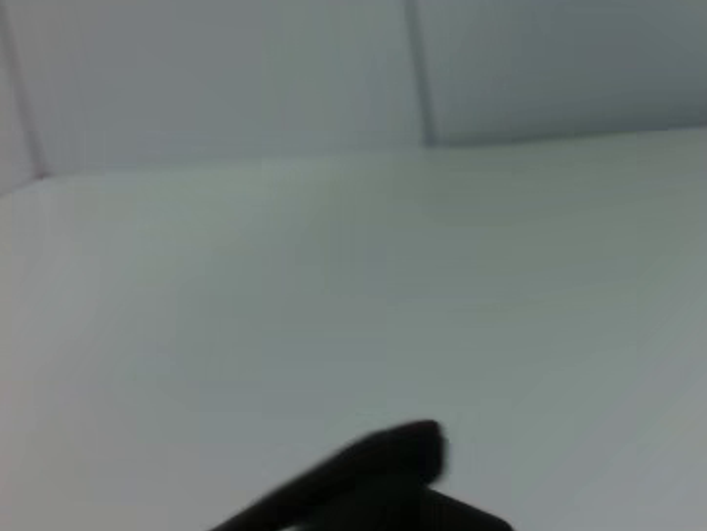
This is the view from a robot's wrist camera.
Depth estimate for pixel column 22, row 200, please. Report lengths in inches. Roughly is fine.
44 inches
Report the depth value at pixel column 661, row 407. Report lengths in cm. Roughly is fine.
47 centimetres
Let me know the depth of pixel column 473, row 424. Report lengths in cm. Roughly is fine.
49 centimetres
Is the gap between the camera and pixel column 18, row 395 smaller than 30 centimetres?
no
